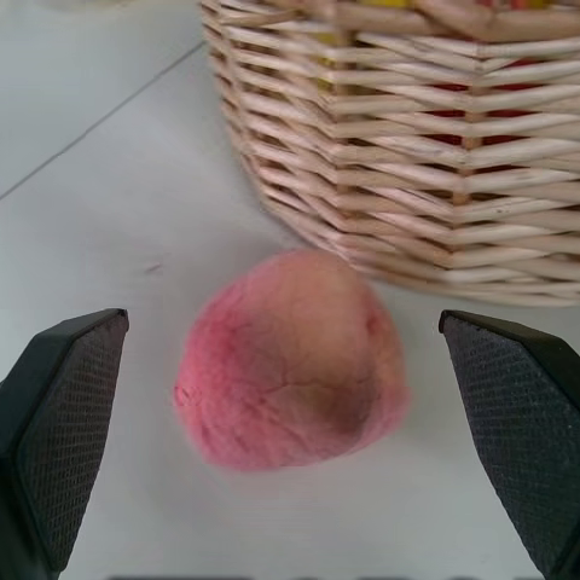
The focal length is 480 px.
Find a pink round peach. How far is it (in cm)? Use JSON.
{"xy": [293, 359], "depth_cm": 11.5}
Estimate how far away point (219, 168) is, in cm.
21.2
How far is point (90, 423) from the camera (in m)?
0.081
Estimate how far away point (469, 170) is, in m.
0.110
